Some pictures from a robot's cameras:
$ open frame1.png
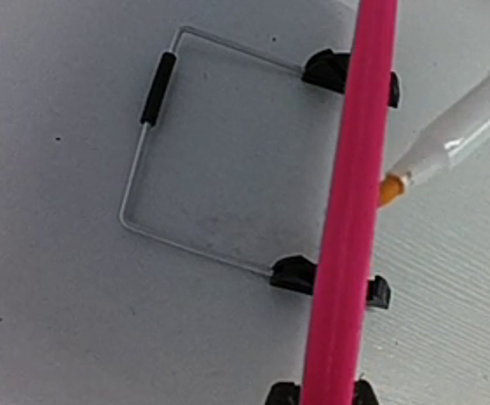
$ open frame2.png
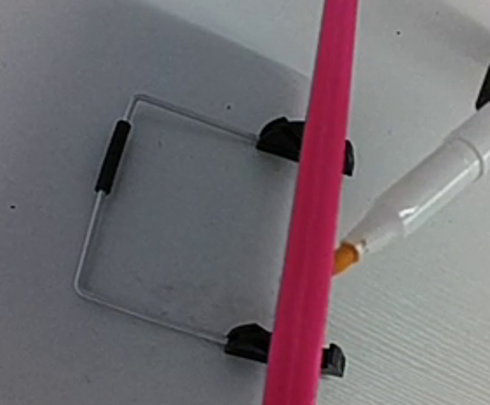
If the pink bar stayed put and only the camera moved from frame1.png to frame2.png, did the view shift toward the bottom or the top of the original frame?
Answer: the top
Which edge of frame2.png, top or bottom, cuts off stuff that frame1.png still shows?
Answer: bottom
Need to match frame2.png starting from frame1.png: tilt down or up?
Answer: up
